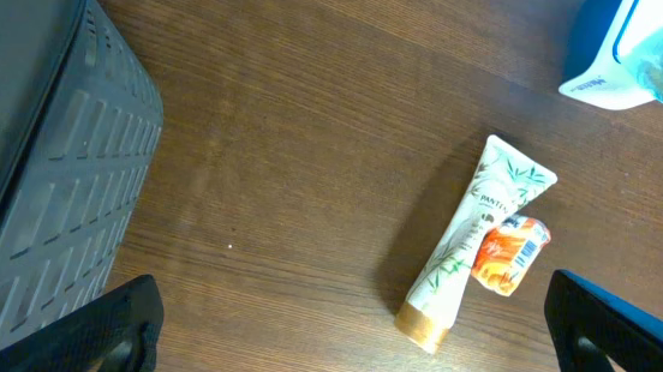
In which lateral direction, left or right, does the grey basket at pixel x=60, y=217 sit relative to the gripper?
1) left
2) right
1)
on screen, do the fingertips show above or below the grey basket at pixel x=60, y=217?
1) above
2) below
2)
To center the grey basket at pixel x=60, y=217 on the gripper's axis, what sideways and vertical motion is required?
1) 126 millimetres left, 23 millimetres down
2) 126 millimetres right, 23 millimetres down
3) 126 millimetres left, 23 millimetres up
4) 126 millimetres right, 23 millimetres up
1)
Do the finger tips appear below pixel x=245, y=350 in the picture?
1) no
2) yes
1)
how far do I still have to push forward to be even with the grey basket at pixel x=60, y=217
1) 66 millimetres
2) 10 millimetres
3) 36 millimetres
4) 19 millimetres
1)
